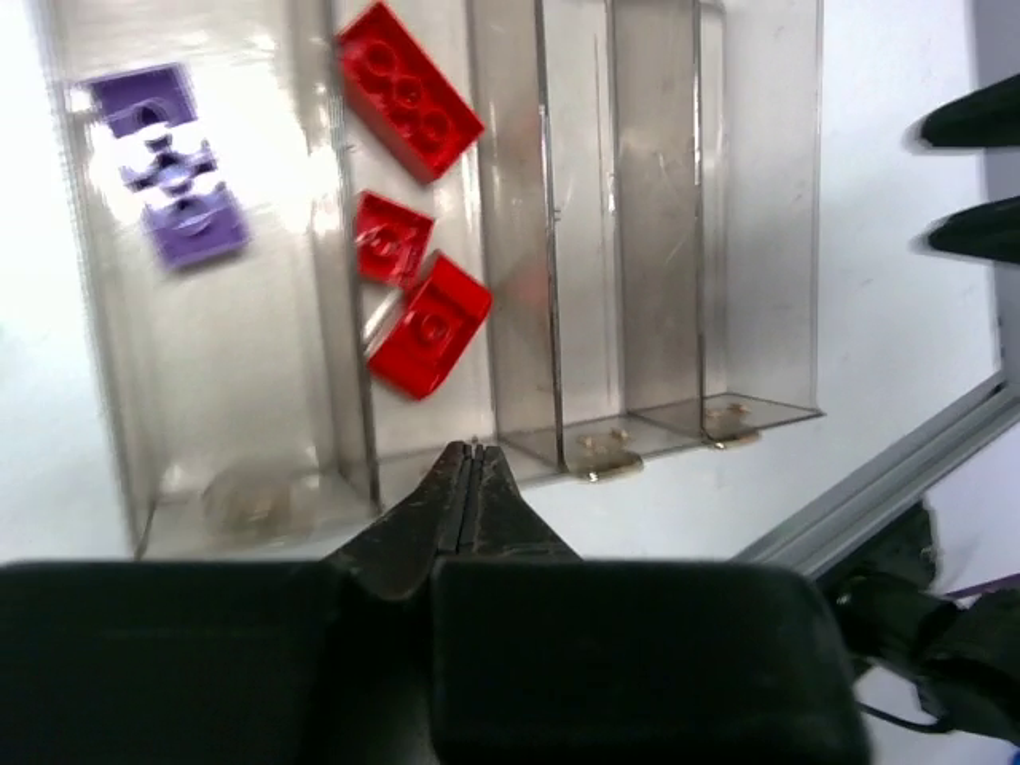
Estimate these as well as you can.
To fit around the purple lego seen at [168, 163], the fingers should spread 3.0 centimeters.
